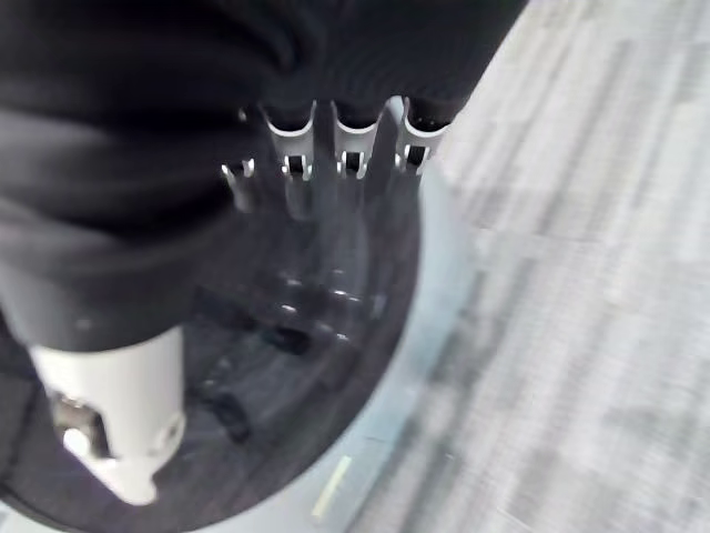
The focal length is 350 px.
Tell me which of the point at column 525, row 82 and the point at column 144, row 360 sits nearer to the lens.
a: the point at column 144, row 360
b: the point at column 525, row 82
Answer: a
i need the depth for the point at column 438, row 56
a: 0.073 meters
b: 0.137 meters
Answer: a
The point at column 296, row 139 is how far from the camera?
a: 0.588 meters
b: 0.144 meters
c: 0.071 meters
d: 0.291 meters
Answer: b
